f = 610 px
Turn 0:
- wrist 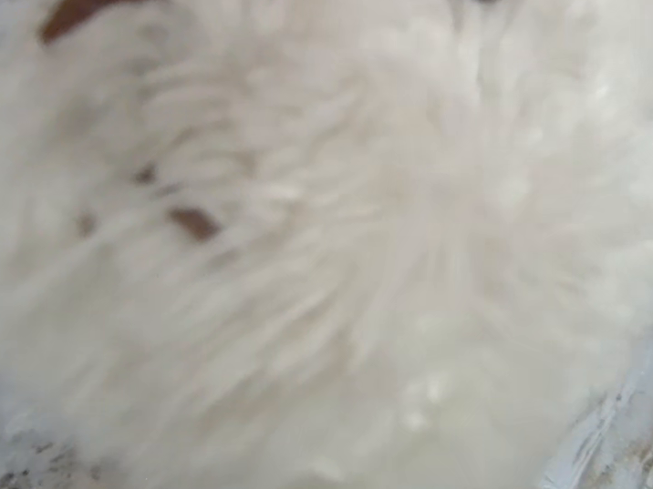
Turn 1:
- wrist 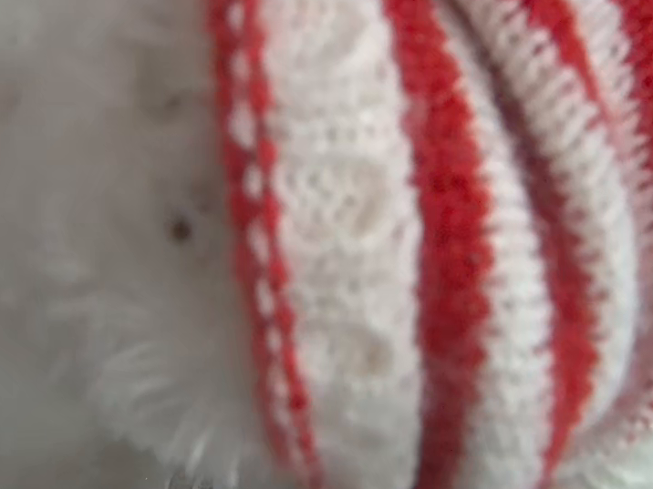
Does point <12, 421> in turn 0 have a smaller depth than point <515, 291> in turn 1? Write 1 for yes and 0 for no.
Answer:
0
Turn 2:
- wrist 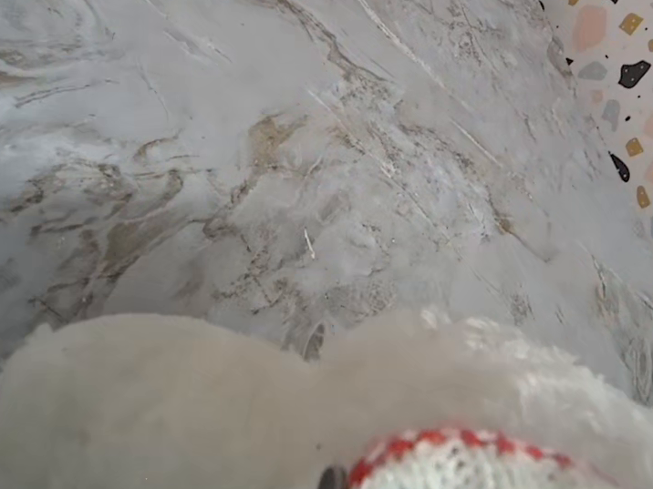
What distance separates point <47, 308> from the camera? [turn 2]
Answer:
28 cm
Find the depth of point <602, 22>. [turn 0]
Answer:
6 cm
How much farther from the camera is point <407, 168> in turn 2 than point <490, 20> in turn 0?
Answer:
41 cm
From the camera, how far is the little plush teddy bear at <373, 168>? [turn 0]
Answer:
6 cm
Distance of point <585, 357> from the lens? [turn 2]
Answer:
52 cm
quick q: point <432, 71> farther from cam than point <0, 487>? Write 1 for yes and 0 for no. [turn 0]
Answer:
0
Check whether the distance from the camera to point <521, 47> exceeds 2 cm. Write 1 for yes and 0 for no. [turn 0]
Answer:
1
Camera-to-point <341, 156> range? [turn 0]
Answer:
6 cm
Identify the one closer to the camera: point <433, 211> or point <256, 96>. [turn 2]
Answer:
Point <256, 96>
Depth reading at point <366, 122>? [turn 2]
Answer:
46 cm
